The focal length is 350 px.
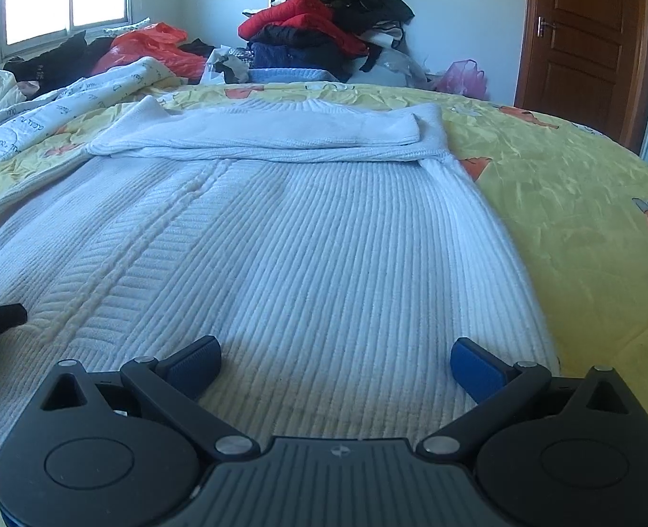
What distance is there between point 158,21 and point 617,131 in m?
3.562

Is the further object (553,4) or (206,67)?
(553,4)

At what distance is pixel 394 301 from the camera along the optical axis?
16.7 cm

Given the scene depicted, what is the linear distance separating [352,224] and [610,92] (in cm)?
257.8

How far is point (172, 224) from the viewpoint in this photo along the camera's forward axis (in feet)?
0.742

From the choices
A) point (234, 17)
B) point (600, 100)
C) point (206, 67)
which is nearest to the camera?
point (206, 67)

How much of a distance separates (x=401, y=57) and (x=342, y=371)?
2012mm

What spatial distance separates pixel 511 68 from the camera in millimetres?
1816

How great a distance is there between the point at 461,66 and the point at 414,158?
1888 millimetres

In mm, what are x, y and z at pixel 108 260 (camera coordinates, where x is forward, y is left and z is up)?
(190, 134, 1)

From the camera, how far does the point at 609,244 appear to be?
21.4 cm

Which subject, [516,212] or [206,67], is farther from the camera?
[206,67]

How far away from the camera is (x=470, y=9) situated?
1.687 m

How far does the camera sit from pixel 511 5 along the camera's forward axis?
156.8 centimetres

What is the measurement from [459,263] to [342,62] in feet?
5.882

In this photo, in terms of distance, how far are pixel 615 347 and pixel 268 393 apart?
176 millimetres

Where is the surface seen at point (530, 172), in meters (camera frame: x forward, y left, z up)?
(0.316, -0.216, 0.095)

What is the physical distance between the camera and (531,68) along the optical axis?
172.8cm

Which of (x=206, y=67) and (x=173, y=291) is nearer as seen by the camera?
(x=173, y=291)

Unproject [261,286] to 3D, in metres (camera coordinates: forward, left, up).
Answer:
(0.175, 0.031, -0.011)

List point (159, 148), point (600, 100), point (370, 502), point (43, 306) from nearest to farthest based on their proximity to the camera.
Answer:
1. point (370, 502)
2. point (43, 306)
3. point (159, 148)
4. point (600, 100)

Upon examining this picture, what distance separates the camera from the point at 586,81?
5.283 feet

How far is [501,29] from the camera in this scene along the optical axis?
1.692 m
